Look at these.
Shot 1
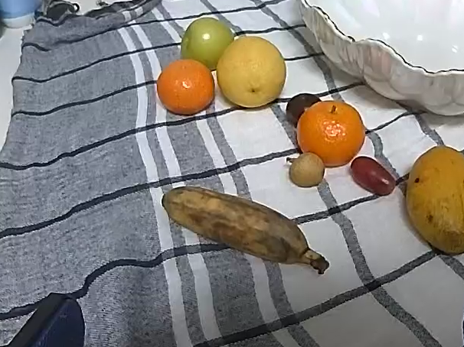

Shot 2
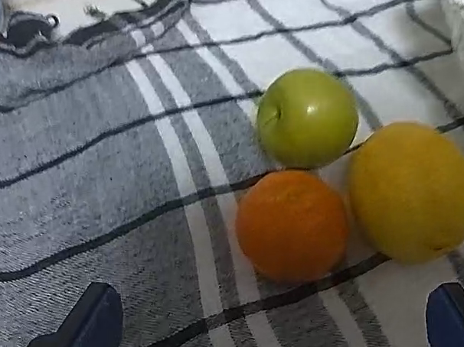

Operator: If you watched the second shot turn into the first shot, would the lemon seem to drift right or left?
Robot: left
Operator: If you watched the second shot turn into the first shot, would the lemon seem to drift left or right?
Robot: left
